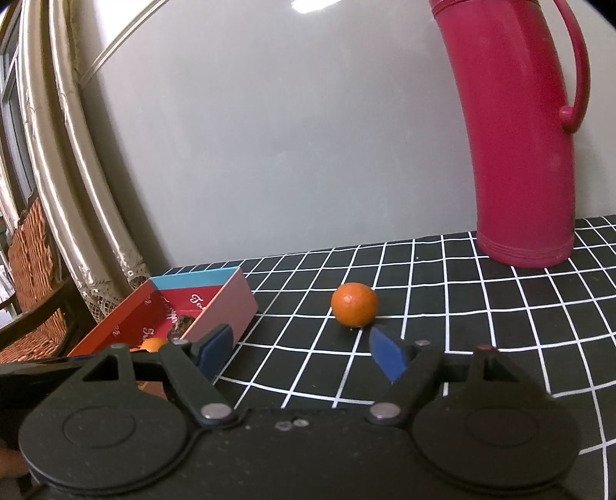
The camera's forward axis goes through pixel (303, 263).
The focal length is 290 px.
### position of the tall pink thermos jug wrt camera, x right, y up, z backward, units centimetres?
(19.6, 12.5, -17.6)

